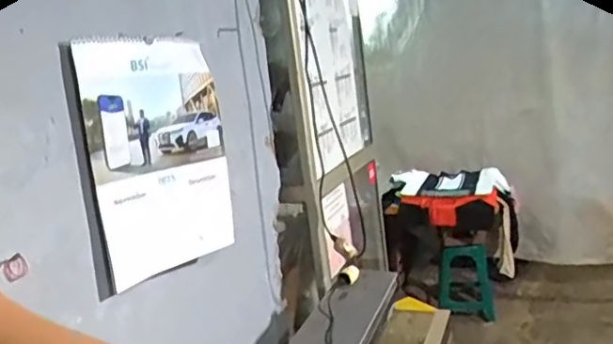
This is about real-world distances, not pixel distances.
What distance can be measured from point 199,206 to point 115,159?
21.0cm

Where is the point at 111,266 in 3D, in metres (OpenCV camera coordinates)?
(-0.333, 0.161, 1.000)

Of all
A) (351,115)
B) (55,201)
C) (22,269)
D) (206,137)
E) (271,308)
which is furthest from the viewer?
(351,115)

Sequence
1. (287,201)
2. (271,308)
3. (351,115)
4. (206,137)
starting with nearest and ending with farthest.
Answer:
1. (206,137)
2. (271,308)
3. (287,201)
4. (351,115)

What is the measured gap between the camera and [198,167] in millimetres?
1133

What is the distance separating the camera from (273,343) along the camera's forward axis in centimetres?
149.0

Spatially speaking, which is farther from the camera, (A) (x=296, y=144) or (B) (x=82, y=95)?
(A) (x=296, y=144)

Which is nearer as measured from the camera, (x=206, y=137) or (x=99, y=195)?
(x=99, y=195)

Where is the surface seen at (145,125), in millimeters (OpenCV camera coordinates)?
(-287, -83, 1044)

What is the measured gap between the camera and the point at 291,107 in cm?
162.5

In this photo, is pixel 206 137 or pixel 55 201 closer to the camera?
pixel 55 201

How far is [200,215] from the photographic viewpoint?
3.774 feet

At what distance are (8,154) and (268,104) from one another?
31.63 inches

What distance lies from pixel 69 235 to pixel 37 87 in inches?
9.41

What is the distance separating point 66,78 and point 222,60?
48.9cm

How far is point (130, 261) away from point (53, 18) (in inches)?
16.62

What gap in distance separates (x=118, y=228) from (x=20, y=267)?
7.57 inches

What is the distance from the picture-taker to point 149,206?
105.4 centimetres

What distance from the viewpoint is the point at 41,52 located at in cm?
89.8

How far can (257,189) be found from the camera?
1.540 metres

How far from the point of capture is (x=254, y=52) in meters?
1.513

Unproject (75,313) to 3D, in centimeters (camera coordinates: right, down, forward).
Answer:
(-37.9, 23.2, 96.2)

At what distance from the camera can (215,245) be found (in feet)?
3.875
